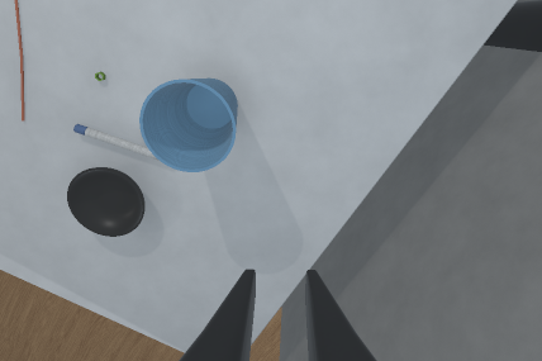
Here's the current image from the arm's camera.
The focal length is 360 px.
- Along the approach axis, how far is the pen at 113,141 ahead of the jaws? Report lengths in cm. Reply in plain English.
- It's 34.1 centimetres.
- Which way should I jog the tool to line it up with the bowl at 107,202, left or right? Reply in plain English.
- Going by the photo, left.
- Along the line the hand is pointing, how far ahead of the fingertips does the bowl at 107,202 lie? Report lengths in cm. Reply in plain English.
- Something like 35.0 centimetres.
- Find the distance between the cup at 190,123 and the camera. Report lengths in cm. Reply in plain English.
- Roughly 42.9 centimetres.
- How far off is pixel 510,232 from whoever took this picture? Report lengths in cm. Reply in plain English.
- Estimated at 36.3 centimetres.
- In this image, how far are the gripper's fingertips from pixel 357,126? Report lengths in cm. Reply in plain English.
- It measures 35.7 centimetres.
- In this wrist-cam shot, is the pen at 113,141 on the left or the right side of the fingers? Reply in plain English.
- The pen at 113,141? left.
